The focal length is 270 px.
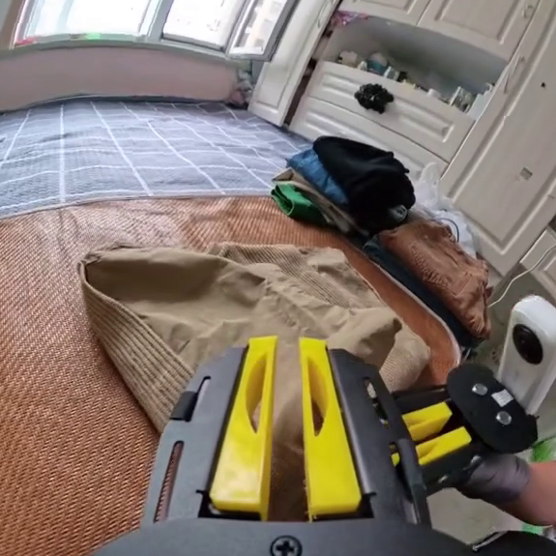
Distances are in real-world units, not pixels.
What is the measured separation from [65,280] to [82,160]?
95.4 centimetres

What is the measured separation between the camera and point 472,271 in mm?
1227

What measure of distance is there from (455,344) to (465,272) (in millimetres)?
433

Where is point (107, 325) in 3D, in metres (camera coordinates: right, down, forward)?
(-0.310, 0.072, 0.437)

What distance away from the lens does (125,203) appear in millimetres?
916

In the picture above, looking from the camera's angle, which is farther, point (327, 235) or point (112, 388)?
point (327, 235)

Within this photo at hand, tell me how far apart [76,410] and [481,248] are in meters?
2.55

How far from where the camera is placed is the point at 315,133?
2717mm

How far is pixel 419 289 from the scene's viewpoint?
1.07 meters

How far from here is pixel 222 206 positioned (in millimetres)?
1132

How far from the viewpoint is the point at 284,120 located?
9.839 feet

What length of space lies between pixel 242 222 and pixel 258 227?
6.8 centimetres

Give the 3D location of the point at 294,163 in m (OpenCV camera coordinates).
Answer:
(0.077, -0.576, 1.332)

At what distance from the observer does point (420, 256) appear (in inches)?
42.16

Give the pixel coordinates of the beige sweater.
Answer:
[229,304]

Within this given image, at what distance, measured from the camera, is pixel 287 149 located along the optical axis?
2526 millimetres

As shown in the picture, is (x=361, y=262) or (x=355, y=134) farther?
(x=355, y=134)

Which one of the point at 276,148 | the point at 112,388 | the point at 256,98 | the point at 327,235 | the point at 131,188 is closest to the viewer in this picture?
the point at 112,388
